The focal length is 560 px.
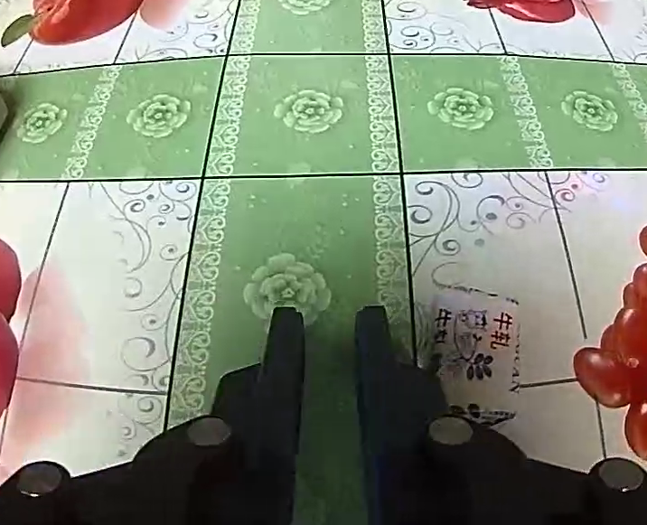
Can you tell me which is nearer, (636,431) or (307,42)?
(636,431)

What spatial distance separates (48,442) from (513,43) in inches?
8.30

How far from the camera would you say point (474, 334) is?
0.14 meters

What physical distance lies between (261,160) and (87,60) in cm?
9.6

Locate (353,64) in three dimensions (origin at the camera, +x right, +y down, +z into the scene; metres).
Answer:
(0.011, -0.071, 0.193)

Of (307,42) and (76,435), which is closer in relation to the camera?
(76,435)

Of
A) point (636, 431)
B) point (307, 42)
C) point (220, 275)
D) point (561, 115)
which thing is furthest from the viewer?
point (307, 42)

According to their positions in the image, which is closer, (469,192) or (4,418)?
(4,418)

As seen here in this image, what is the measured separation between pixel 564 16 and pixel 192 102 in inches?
6.32

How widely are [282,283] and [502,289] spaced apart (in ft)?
0.20

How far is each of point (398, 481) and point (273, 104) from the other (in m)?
0.14

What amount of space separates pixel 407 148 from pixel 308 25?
74 mm

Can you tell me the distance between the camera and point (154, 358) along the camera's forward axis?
0.14 m

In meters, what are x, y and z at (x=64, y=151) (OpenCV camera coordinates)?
(-0.090, -0.036, 0.177)

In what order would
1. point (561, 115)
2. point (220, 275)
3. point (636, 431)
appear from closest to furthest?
point (636, 431)
point (220, 275)
point (561, 115)

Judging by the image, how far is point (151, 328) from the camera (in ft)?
0.47

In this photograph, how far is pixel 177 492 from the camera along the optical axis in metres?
0.07

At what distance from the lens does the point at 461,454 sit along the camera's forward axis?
3.08 inches

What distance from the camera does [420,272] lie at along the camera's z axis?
0.492ft

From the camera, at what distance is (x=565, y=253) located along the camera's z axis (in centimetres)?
15.0

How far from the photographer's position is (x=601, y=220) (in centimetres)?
15.5

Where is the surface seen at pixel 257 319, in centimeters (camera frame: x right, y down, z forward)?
(-1.7, 1.5, 14.4)

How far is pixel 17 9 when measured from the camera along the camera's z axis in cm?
22.6
